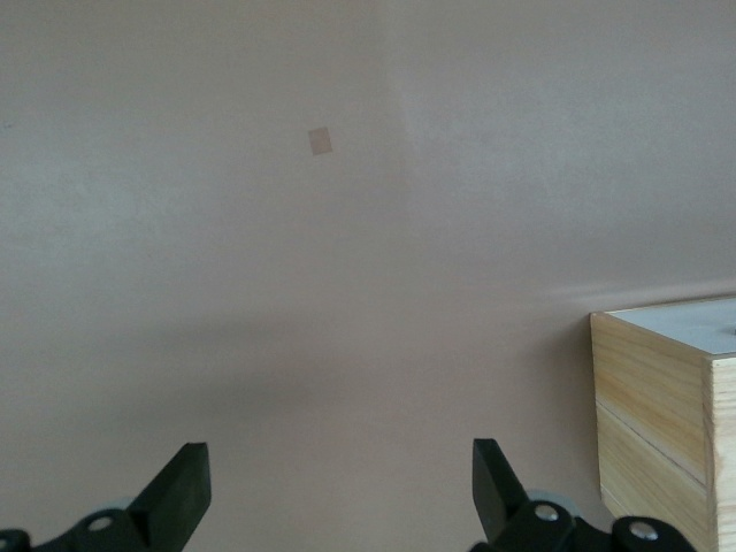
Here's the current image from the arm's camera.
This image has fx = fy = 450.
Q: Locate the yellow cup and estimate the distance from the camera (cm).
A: not in the image
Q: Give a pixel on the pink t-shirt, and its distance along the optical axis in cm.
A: no pink t-shirt in view
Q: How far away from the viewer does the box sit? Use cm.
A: 41.3 centimetres
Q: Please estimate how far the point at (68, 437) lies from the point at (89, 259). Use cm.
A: 23.4 centimetres
